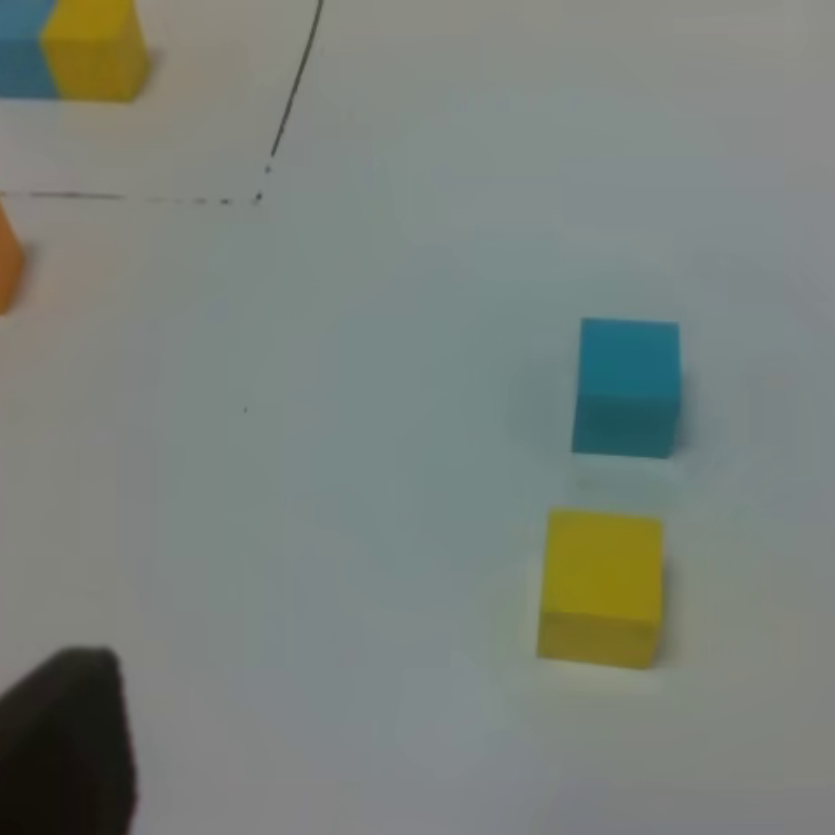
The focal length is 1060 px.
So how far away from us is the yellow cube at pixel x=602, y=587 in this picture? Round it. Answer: The yellow cube at pixel x=602, y=587 sits 0.35 m from the camera.
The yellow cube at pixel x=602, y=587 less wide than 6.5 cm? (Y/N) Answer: Y
